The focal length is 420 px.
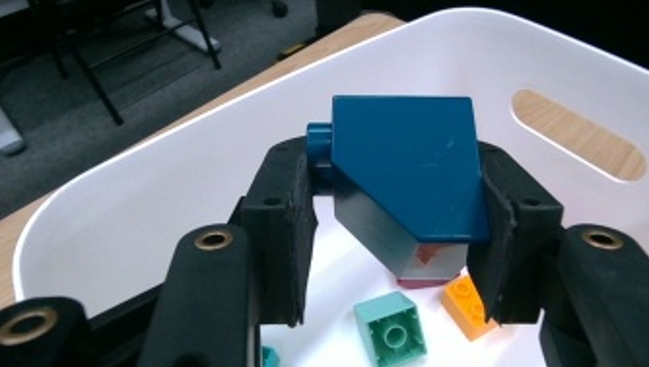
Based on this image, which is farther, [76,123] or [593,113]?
[76,123]

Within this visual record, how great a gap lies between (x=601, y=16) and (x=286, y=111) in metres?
0.96

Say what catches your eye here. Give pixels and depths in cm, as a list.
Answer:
- green brick (391, 331): 24.7 cm
- orange brick (467, 305): 24.7 cm
- dark blue block (410, 167): 10.0 cm

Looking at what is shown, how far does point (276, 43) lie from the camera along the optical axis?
186.5 cm

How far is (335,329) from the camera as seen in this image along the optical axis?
0.27m

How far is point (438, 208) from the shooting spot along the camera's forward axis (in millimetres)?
94

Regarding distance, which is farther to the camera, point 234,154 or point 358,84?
point 358,84

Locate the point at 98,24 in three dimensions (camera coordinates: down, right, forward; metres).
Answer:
(-0.751, -1.062, 2.075)

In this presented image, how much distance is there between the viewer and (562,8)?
3.066 feet

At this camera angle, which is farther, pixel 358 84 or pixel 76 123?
pixel 76 123

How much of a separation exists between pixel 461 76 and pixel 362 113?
182mm

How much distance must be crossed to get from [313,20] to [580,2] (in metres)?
1.30

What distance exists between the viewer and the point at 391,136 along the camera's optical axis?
4.17 inches

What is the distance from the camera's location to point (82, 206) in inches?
6.70

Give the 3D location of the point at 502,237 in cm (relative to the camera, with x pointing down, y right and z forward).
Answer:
(1.1, 3.6, 8.2)

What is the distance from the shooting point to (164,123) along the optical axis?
5.099 feet

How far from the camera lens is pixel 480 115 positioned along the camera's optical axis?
0.924ft

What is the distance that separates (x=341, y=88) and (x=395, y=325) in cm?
13.7
